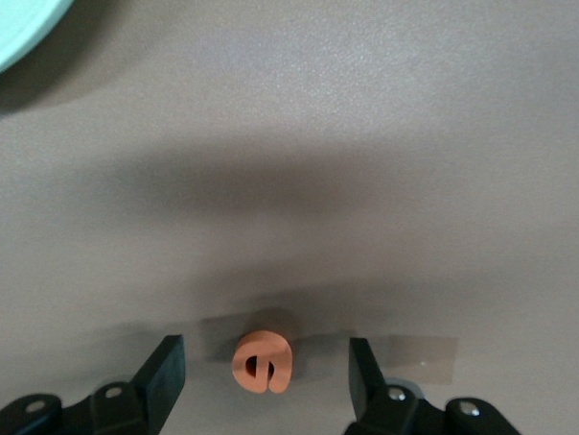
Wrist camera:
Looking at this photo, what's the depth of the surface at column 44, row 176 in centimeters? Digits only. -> 14.9
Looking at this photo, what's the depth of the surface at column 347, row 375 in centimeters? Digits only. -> 16.4
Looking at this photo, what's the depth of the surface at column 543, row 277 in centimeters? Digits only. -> 14.9
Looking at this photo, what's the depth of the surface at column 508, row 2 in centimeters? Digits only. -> 12.7
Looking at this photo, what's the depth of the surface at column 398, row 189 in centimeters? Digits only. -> 14.4
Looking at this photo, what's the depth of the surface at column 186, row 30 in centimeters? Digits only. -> 13.4
